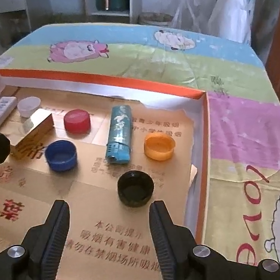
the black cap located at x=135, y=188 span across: 1.2 inches.
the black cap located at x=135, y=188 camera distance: 7.5 inches.
